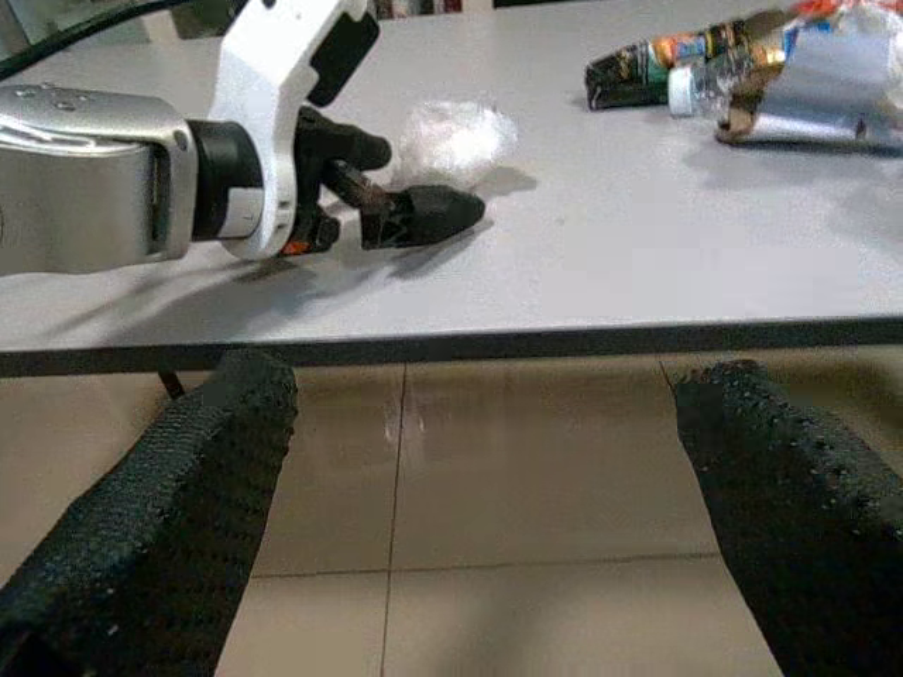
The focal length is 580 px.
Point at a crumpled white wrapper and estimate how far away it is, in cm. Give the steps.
Location: (452, 138)
Endpoints: (398, 141), (514, 146)
Apparent size = sqrt((514 - 398)^2 + (146 - 141)^2) = 116 px
Actual size ≈ 6.2 cm
Depth = focal length * actual size / apparent size = 580 * 6.2 / 116 = 31.0 cm
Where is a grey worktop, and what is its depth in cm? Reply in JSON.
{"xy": [594, 270], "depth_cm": 26.1}
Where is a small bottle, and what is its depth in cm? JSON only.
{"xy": [713, 83], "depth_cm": 38.2}
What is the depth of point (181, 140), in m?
0.202
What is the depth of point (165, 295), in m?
0.275
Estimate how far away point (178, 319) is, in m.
0.257
